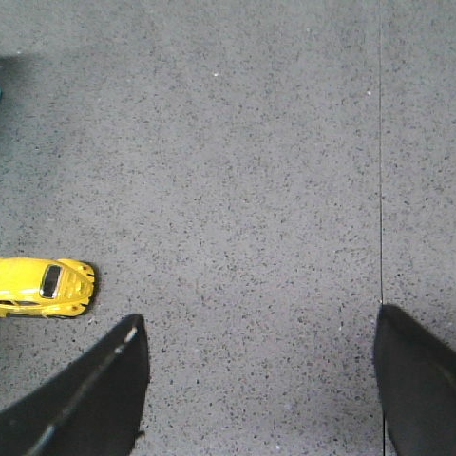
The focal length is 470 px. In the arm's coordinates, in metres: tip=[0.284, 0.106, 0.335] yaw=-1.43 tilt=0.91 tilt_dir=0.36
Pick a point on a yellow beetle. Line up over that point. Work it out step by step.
Yellow beetle: at (10, 285)
Spot straight below the gripper: (367, 430)
Offset right in the image: about -0.250 m
Offset up in the image: about 0.108 m
Image right, in the arm's axes = (cos(yaw), sin(yaw)) = (cos(-1.43), sin(-1.43)) = (0.140, -0.990)
Image up, in the arm's axes = (-sin(yaw), cos(yaw)) = (0.990, 0.140)
Move = offset right * image right + offset up * image up = -0.250 * (0.140, -0.990) + 0.108 * (0.990, 0.140) = (0.072, 0.263) m
New position = tip + move = (0.284, 0.106) + (0.072, 0.263) = (0.356, 0.369) m
Length of the move = sqrt(0.072^2 + 0.263^2) = 0.273 m
Lined up before moving (within 0.02 m)? 0.273 >= 0.02, so no
